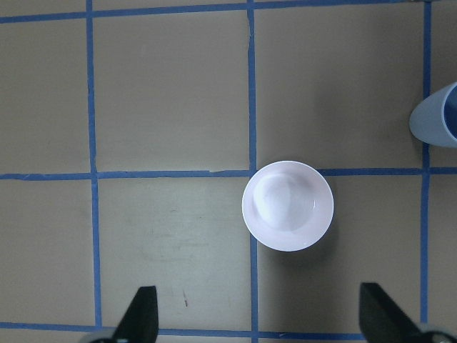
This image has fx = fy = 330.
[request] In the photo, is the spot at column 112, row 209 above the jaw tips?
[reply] yes
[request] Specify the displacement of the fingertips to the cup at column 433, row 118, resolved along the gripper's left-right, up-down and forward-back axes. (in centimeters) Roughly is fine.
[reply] right 22, up 9 and forward 23
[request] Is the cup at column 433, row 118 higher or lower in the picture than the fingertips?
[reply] higher
